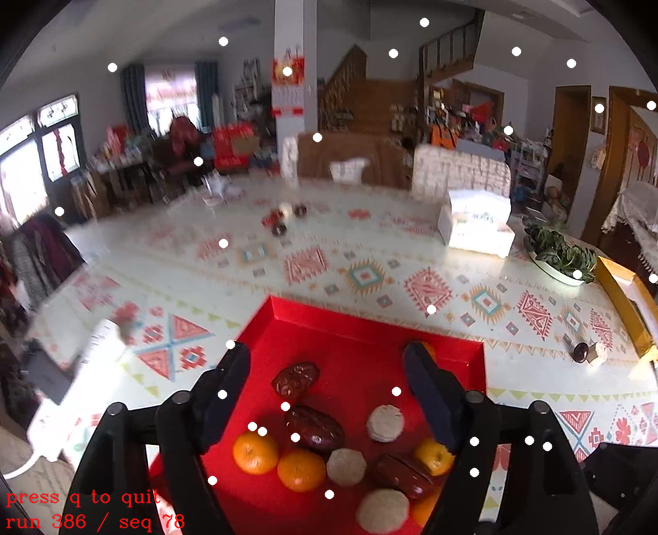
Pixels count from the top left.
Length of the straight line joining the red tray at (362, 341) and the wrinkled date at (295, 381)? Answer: 8.9 cm
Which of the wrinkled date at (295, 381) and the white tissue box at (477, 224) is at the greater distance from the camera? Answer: the white tissue box
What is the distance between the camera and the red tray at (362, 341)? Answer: 26.0 cm
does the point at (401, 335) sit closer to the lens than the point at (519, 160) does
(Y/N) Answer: Y
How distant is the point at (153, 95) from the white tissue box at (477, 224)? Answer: 646.6 cm
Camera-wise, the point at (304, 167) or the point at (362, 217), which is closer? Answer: the point at (362, 217)
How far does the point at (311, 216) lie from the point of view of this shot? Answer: 51.7 cm
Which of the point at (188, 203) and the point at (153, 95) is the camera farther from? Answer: the point at (153, 95)
